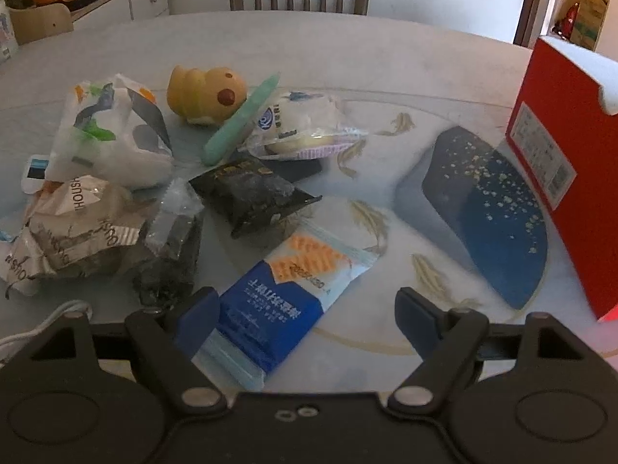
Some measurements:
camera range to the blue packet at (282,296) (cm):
17.2
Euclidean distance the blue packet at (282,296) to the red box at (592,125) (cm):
23.0
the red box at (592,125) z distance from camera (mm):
185
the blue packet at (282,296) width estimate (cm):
4.2
